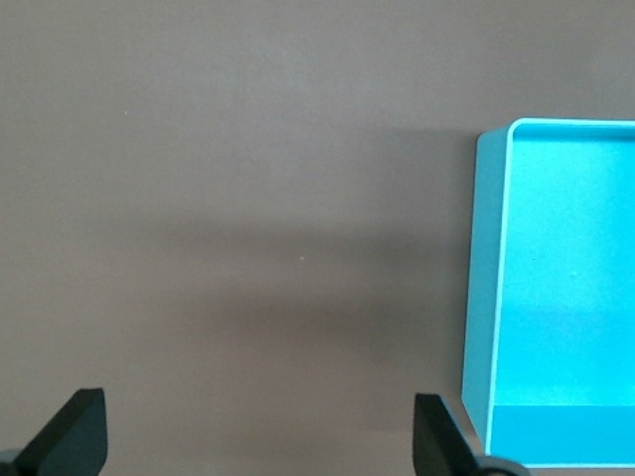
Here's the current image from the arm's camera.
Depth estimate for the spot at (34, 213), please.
0.538m
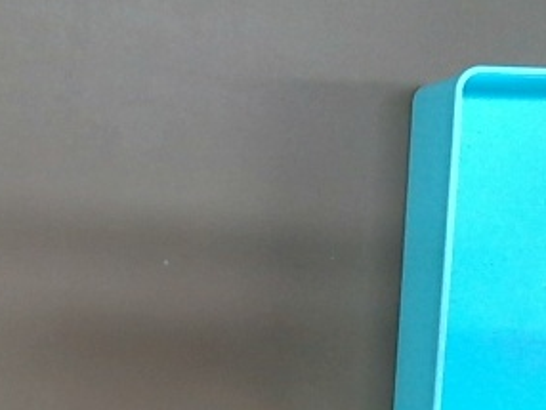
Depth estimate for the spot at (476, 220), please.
0.583m
